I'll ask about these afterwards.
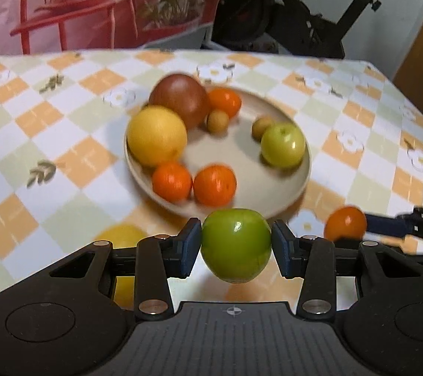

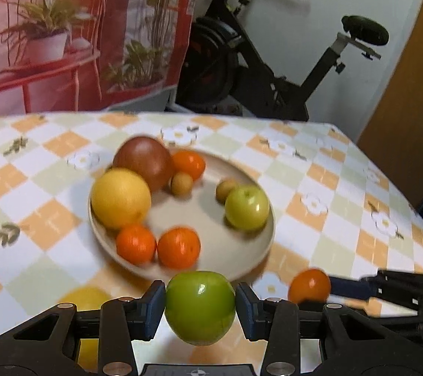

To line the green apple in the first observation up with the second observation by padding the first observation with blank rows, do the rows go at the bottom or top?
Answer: top
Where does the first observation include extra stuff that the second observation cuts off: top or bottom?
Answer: bottom
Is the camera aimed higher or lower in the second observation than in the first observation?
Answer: higher
